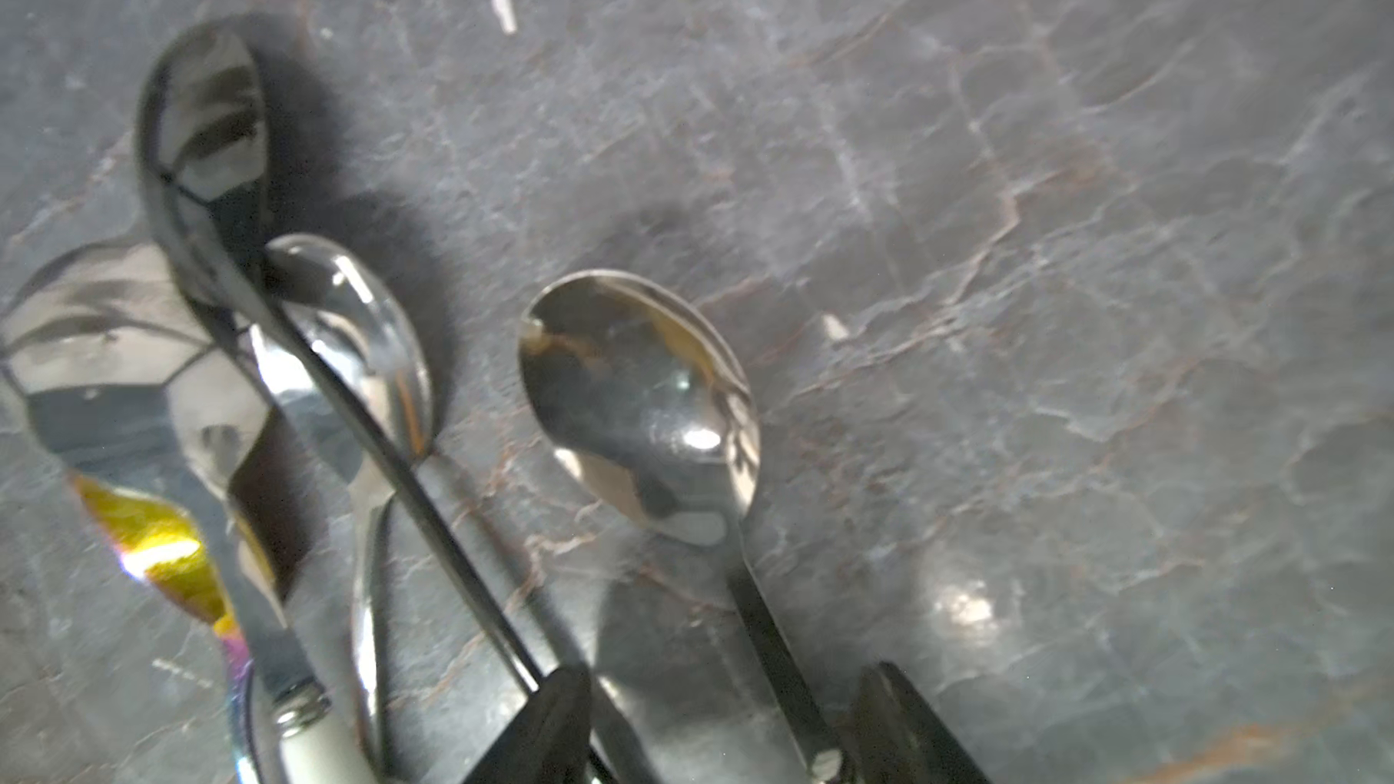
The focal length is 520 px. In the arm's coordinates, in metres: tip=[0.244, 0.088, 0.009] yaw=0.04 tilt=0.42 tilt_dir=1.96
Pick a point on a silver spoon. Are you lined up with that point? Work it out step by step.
Silver spoon: pixel (340, 305)
Where the gripper would land: (730, 673)
Offset right in the image ≈ -0.071 m
Offset up in the image ≈ 0.066 m
Image right, in the arm's axes = (cos(yaw), sin(yaw)) = (cos(0.04), sin(0.04)) = (0.999, 0.040)
Image up, in the arm's axes = (-sin(yaw), cos(yaw)) = (-0.040, 0.999)
Move = offset right × image right + offset up × image up = -0.071 × (0.999, 0.040) + 0.066 × (-0.040, 0.999) = (-0.074, 0.063) m
Target = tip + move = (0.244, 0.088) + (-0.074, 0.063) = (0.170, 0.151) m
Distance to move = √((-0.074)² + 0.063²) = 0.097 m
Lined up (within 0.02 m)? 0.097 ≥ 0.02, so no
